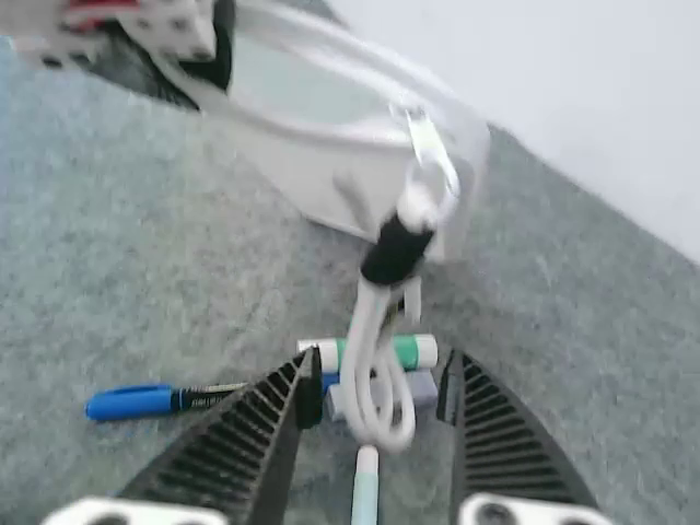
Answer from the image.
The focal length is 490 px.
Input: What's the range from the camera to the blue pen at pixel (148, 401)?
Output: 243 mm
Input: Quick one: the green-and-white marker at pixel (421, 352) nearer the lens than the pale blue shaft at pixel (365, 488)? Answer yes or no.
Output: no
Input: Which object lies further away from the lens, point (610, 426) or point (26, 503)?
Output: point (610, 426)
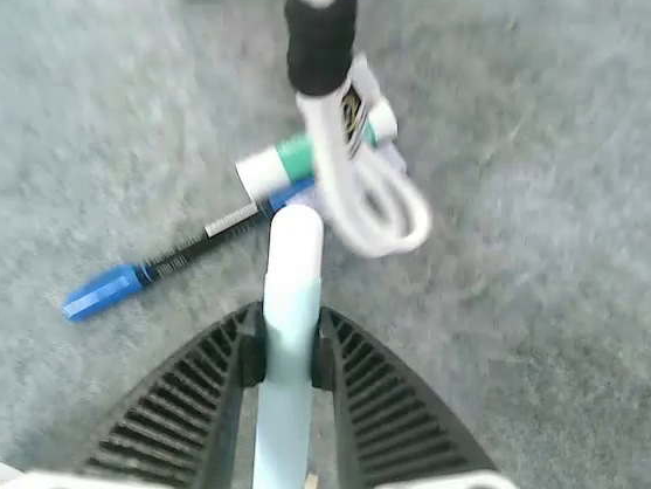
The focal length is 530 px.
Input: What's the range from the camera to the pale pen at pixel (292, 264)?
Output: 126 mm
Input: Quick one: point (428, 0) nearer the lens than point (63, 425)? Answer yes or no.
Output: no
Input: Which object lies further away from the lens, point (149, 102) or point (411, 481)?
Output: point (149, 102)
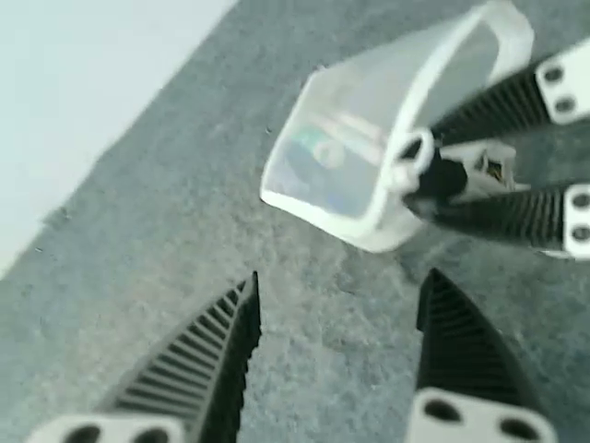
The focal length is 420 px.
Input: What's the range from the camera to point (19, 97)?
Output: 414 mm
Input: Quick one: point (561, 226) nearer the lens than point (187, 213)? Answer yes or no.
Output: yes
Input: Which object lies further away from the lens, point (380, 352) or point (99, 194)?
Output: point (99, 194)
